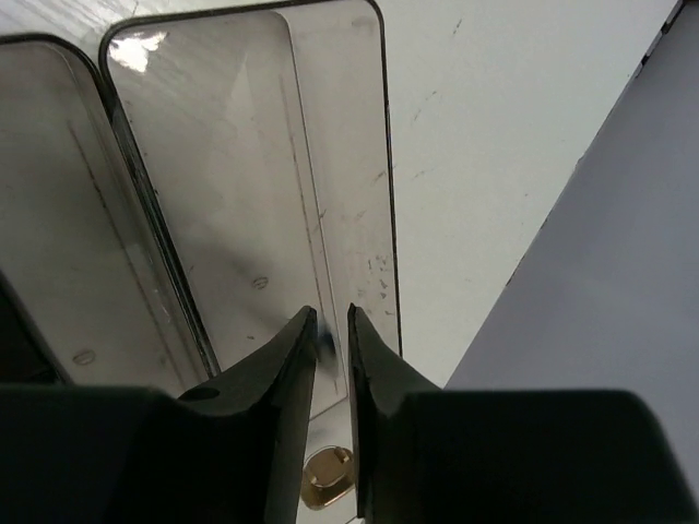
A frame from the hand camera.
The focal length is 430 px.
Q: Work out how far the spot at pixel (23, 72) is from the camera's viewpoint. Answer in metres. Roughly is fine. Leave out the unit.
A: 0.13
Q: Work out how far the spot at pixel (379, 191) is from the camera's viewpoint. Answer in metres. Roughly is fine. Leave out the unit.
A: 0.23
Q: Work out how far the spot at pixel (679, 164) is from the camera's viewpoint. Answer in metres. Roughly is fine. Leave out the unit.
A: 0.33
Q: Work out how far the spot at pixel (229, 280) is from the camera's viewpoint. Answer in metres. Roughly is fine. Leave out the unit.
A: 0.20
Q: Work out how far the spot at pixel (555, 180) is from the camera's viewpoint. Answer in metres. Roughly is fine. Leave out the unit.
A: 0.32
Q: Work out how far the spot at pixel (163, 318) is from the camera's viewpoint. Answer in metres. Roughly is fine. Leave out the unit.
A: 0.19
